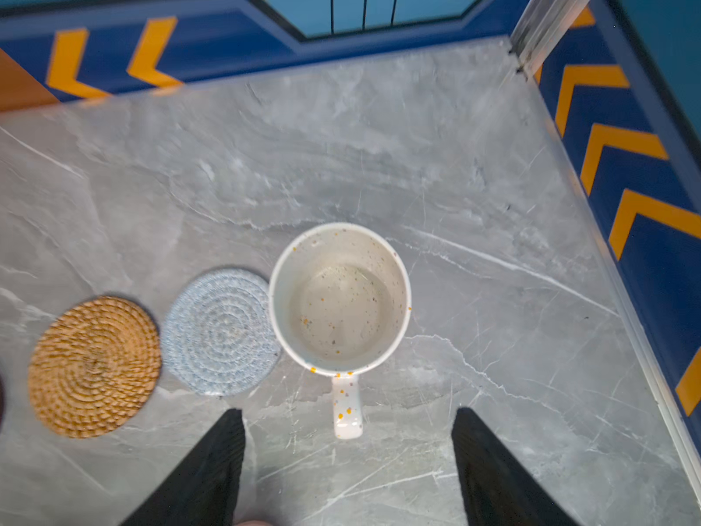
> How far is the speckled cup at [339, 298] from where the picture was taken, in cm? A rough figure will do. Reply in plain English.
The camera is separated from the speckled cup at [339, 298] by 27 centimetres.
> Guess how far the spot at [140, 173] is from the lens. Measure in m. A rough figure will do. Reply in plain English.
The distance between the lens and the spot at [140, 173] is 0.30 metres.
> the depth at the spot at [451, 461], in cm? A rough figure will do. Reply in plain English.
The spot at [451, 461] appears at a camera distance of 26 centimetres.
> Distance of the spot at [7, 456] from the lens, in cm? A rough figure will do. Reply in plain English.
Looking through the camera, the spot at [7, 456] is about 25 centimetres away.
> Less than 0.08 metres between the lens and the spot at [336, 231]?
No.
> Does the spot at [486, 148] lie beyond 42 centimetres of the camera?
No.
